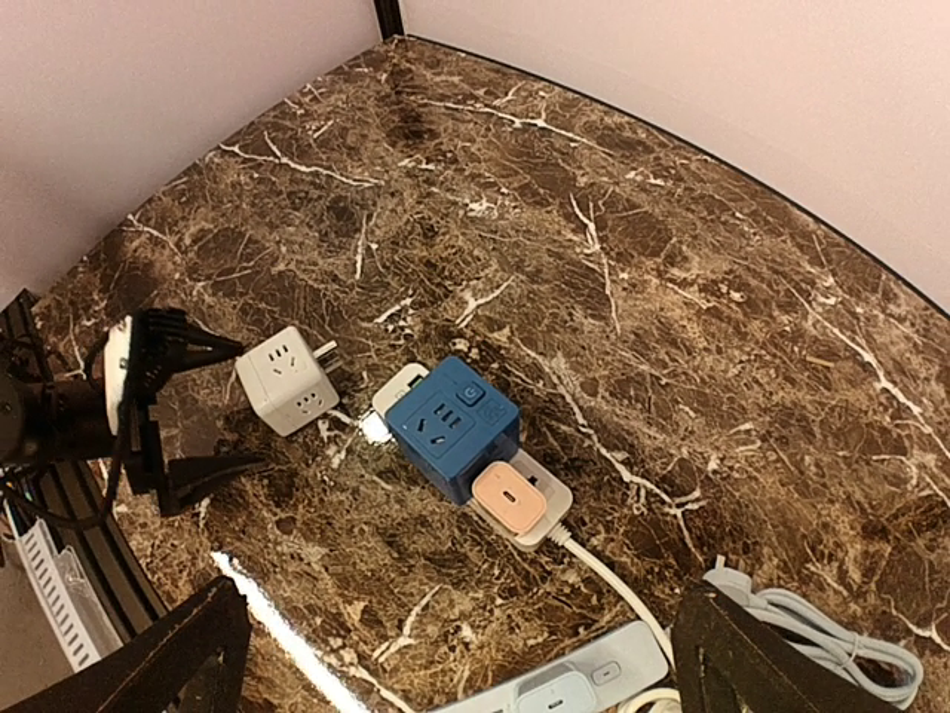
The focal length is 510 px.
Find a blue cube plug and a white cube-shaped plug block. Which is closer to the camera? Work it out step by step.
Blue cube plug: at (453, 424), depth ≈ 28.9 cm
White cube-shaped plug block: at (288, 389), depth ≈ 35.2 cm
Depths: 28.9 < 35.2
Closer: blue cube plug
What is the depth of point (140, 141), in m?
0.569
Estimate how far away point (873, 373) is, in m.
0.364
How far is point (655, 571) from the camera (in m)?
0.317
